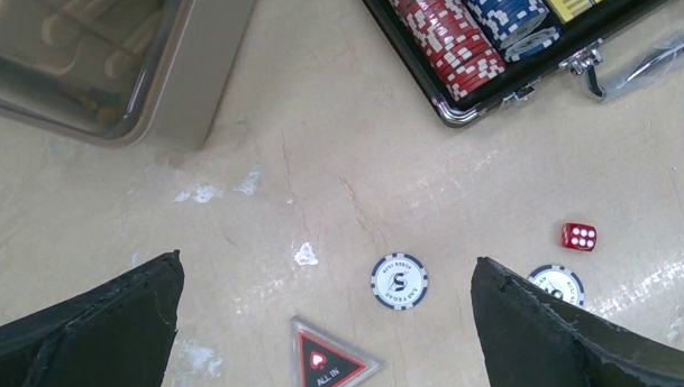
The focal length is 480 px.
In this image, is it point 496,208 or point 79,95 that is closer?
point 79,95

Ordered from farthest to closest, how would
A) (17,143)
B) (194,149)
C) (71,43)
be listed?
(17,143)
(194,149)
(71,43)

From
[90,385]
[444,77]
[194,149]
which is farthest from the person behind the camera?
[194,149]

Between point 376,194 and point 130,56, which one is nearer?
point 130,56

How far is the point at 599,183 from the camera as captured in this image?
0.332m

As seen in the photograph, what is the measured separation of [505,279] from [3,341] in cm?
10.3

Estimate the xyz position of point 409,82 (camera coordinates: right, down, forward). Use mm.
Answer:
(50, -82, 355)

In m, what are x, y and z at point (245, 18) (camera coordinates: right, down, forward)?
(-0.072, -0.131, 0.358)

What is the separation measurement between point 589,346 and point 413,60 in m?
0.273

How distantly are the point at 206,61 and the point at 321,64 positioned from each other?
8.9cm

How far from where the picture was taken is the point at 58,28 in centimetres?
21.0

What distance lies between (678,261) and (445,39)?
21.9cm

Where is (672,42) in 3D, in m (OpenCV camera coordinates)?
(0.227, -0.104, 0.321)

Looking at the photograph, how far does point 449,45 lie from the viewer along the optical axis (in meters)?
0.306

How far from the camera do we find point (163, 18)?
26.0 cm

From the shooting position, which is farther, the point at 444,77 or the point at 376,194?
the point at 376,194

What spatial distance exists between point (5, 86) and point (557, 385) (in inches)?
9.22

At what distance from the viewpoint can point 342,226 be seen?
0.354m

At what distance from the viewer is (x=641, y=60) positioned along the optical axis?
1.091ft

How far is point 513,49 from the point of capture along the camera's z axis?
320 mm

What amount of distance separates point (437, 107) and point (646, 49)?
0.160 metres

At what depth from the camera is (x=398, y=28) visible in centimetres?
33.0

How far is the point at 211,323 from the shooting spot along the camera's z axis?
361 millimetres
